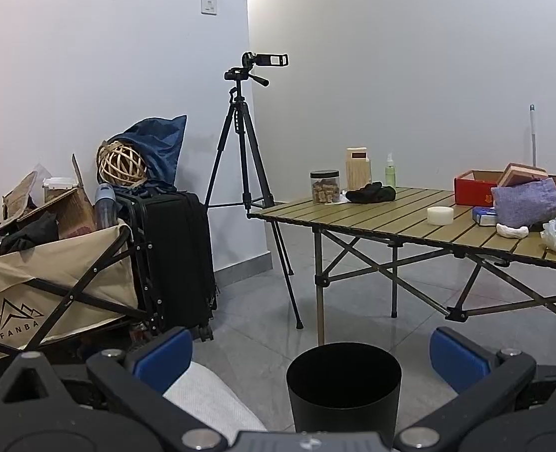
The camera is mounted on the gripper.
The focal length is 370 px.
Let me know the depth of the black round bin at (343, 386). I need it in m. 0.753 m
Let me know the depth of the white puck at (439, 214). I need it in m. 0.734 m
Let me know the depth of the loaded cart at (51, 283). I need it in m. 0.816 m
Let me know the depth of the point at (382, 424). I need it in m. 0.580 m
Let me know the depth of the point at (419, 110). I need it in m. 2.193 m
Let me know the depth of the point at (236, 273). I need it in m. 1.870 m
